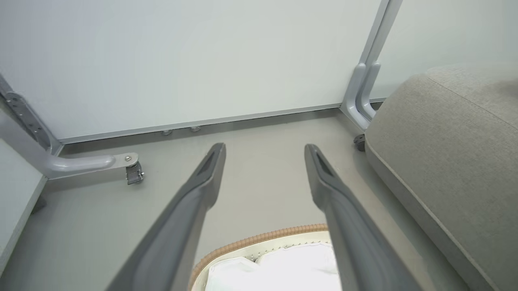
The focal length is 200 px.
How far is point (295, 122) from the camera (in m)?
0.79
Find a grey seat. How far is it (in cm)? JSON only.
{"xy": [441, 134], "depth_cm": 36.6}
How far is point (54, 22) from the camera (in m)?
0.37
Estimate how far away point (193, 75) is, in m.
0.53
